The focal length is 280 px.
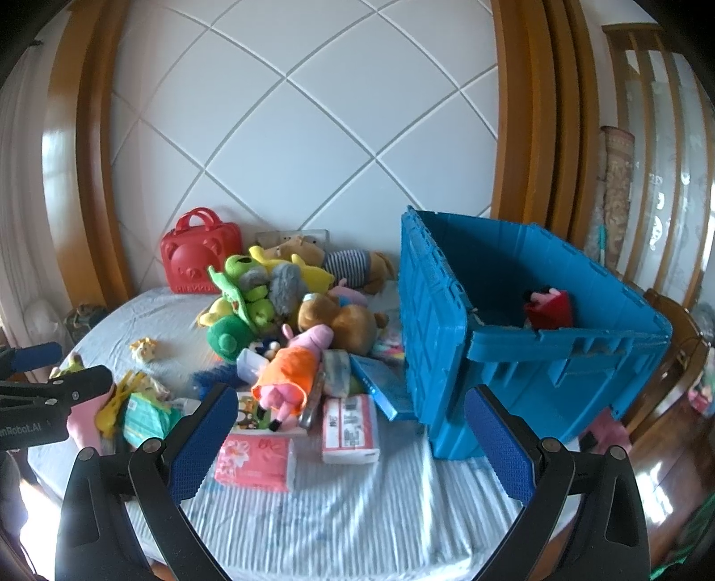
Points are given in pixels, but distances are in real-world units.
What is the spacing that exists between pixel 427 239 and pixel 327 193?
563 millimetres

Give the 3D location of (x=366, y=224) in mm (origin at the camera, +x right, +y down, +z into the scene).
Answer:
(51, -280, 936)

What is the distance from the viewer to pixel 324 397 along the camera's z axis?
0.475 metres

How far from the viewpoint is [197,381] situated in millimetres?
487

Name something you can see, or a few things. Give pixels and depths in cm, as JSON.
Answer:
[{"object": "pig doll", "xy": [291, 367], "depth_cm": 45.6}, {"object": "crate", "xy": [514, 331], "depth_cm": 22.0}, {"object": "red plush", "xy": [550, 306], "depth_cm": 43.7}]

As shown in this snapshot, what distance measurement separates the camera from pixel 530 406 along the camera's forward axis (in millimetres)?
284

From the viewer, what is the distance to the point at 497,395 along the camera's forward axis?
0.862 feet

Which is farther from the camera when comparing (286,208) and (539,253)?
(286,208)

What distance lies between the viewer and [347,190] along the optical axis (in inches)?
34.37

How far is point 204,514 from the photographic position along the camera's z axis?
288mm

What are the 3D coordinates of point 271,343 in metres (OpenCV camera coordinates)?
(-0.160, 0.076, 0.533)

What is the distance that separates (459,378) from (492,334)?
0.201ft

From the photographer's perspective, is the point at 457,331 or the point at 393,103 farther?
the point at 393,103

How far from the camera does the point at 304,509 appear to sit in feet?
1.059

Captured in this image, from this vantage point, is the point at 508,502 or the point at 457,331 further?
the point at 508,502

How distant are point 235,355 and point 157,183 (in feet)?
2.534

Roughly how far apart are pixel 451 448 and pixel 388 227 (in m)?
0.763

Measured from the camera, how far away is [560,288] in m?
0.519
